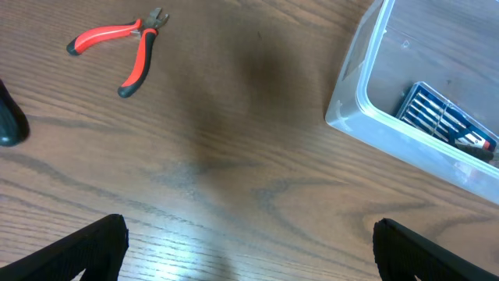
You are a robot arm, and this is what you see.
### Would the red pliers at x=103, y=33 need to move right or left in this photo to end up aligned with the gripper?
right

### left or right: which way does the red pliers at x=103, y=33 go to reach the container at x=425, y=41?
right

